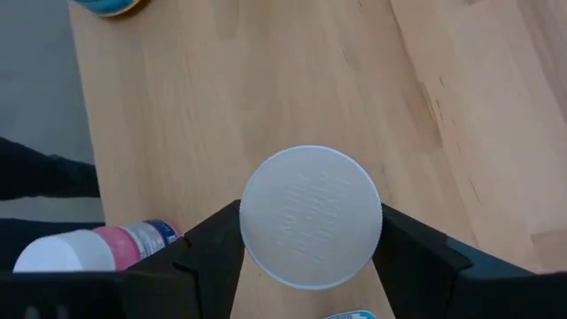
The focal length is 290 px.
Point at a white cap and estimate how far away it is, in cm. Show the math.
Pixel: (312, 206)
Edge pixels: (310, 146), (310, 289)
Apparent span = 289 − 146 = 143 px
Physical span ≈ 4.4 cm
Distance = focal length × physical span ÷ apparent span = 290 × 4.4 ÷ 143 = 8.9 cm
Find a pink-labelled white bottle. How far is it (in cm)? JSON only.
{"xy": [107, 248], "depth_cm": 12.9}
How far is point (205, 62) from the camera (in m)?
0.197
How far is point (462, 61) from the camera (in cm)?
30.0
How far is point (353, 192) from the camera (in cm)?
9.0
